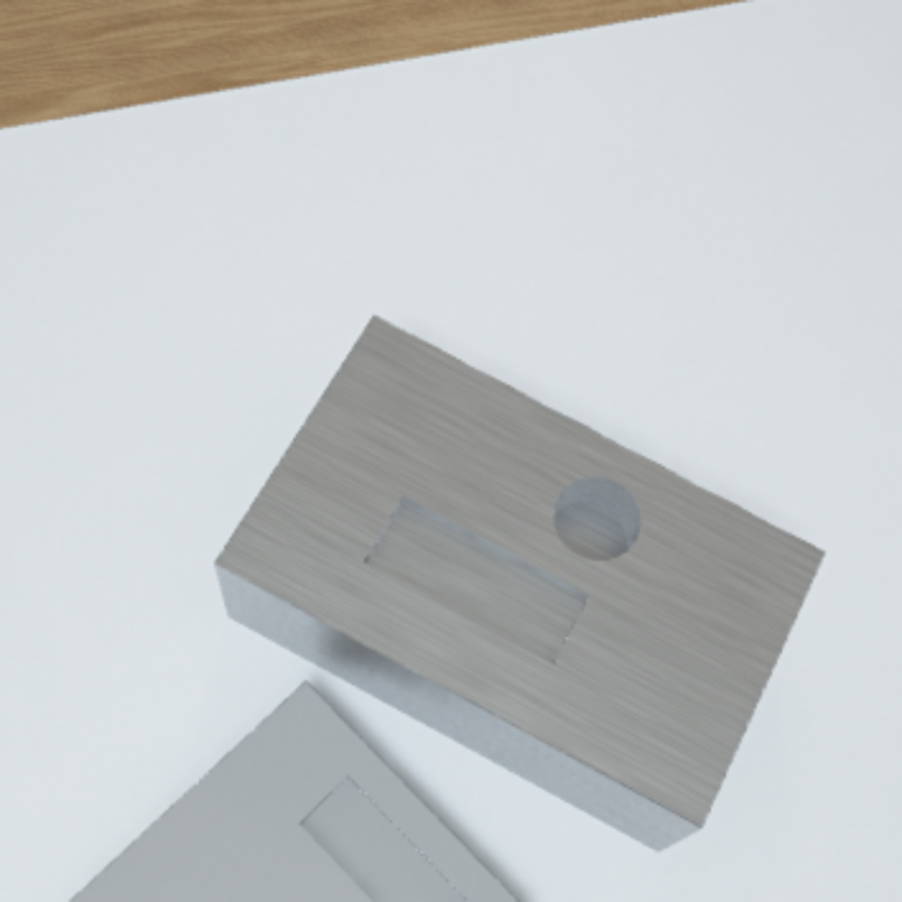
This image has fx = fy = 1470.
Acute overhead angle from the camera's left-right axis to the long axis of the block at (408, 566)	28°
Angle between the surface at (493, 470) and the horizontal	0°
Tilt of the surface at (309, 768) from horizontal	0°
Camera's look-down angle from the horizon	69°
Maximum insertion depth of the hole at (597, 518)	2 centimeters
